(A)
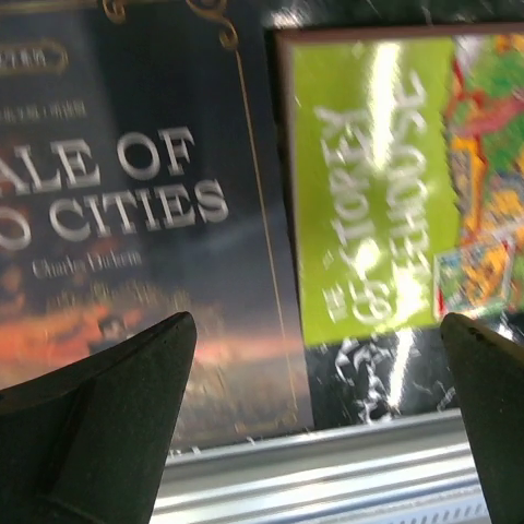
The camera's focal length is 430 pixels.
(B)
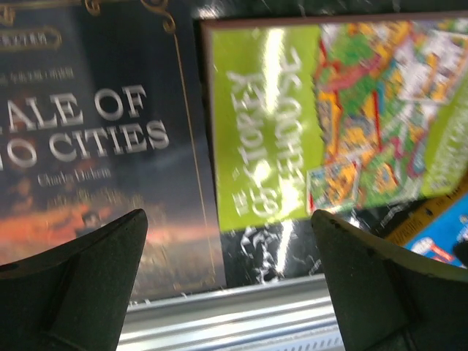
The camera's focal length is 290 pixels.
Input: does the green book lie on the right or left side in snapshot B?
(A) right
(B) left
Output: A
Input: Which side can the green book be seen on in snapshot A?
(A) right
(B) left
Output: A
